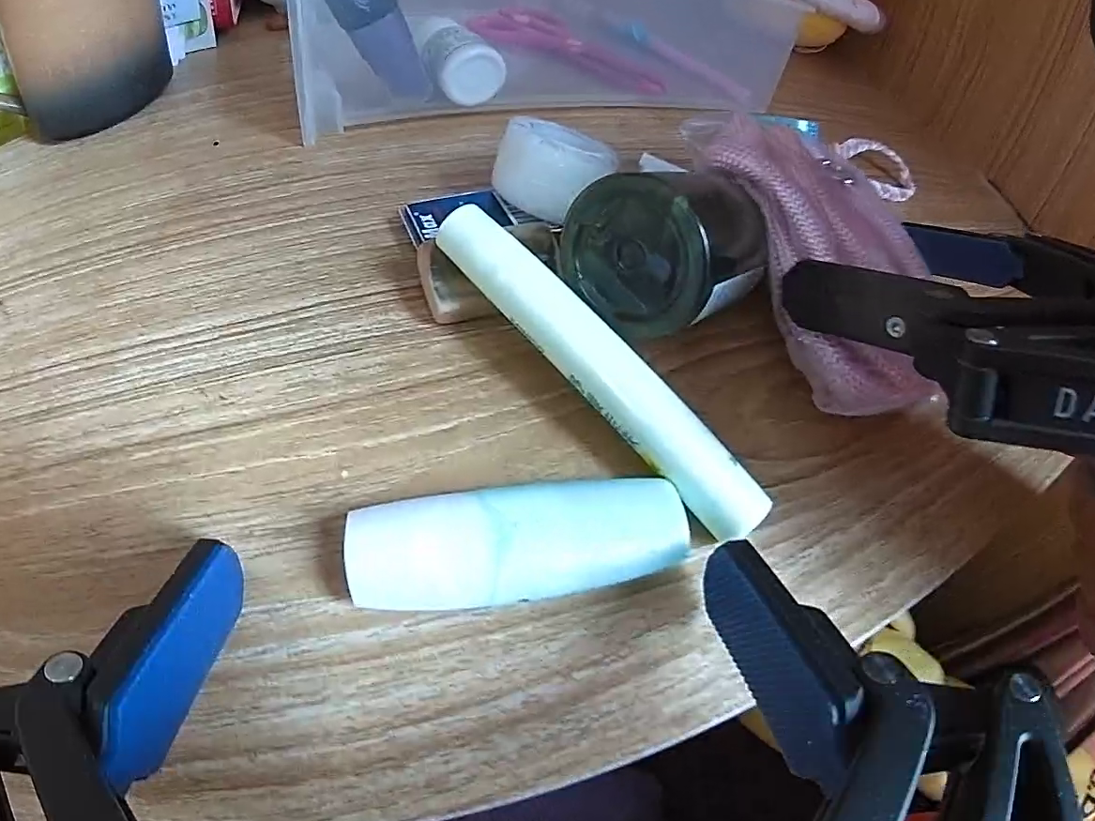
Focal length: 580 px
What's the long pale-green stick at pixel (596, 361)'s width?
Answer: 1.6 cm
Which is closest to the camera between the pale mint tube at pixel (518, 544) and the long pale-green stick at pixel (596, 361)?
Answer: The pale mint tube
